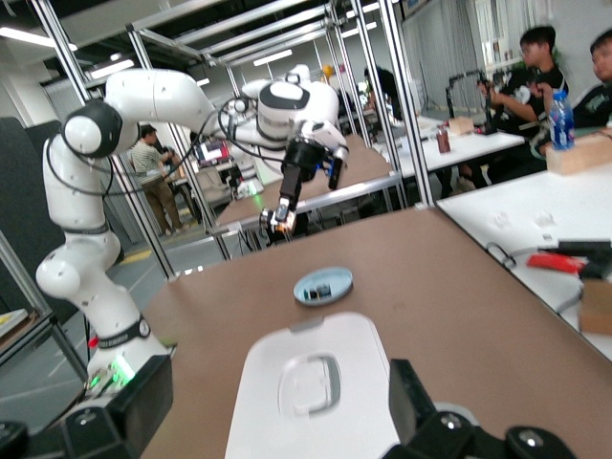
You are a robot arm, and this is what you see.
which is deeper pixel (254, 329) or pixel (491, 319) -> Pixel (254, 329).
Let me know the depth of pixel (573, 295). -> That's 78.1 centimetres.
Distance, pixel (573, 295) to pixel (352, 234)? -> roughly 80.6 centimetres
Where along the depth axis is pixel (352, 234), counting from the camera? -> It's about 147.5 centimetres away.
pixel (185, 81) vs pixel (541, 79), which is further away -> pixel (541, 79)
